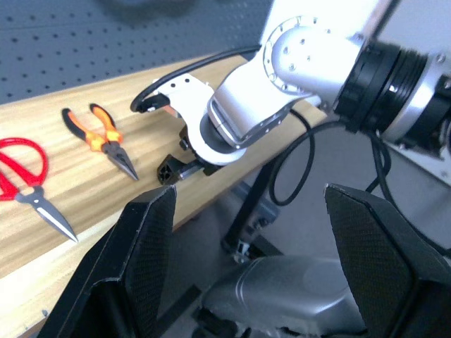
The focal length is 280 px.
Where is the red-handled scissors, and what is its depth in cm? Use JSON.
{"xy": [44, 208], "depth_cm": 29.6}
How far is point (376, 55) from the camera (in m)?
0.188
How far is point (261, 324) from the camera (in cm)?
41.3
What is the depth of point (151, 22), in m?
0.470
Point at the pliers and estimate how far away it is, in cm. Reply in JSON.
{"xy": [108, 144], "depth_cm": 36.8}
